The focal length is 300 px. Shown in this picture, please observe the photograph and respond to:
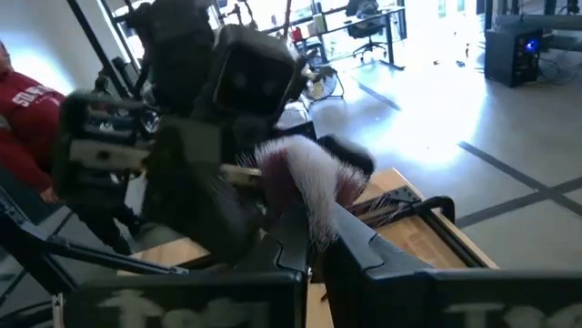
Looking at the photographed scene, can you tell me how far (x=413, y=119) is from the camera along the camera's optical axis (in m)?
2.85

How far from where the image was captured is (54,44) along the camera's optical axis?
3.36 metres

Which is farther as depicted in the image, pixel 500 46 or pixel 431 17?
pixel 431 17

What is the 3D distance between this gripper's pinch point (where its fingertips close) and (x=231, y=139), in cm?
9.2

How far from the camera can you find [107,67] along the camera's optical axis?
4.739ft

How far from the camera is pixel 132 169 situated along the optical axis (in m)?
0.16

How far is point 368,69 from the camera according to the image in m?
4.58

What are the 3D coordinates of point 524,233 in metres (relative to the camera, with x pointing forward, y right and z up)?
(1.483, 1.193, -0.368)

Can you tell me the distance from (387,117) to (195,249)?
2712mm

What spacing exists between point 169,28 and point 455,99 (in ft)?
10.88

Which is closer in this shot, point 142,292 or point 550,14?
point 142,292

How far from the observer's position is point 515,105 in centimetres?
256.7

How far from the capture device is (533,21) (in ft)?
8.96

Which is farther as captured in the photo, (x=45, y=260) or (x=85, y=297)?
(x=45, y=260)

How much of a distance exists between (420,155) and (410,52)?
110.30 inches

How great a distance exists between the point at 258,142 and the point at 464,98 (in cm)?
331.4

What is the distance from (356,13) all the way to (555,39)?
7.758 ft

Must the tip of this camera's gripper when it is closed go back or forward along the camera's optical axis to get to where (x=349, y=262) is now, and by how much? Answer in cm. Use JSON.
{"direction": "back", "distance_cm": 4.1}

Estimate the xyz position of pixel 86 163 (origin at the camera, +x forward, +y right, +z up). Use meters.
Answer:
(0.160, -0.110, -0.001)

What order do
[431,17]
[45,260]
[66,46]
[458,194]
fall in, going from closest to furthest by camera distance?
1. [45,260]
2. [458,194]
3. [66,46]
4. [431,17]

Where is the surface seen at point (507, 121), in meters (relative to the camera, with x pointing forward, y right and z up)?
(2.383, 1.782, 0.320)

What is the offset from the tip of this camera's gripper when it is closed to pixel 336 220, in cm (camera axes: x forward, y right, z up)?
(-2.5, 0.3, 0.2)

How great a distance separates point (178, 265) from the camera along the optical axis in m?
0.68

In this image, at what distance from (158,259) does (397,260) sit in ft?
2.57

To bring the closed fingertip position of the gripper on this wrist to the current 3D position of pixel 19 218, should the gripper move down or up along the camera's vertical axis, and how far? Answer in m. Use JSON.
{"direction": "down", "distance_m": 0.077}

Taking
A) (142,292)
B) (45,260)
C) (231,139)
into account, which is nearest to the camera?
(142,292)

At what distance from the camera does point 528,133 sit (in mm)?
2182
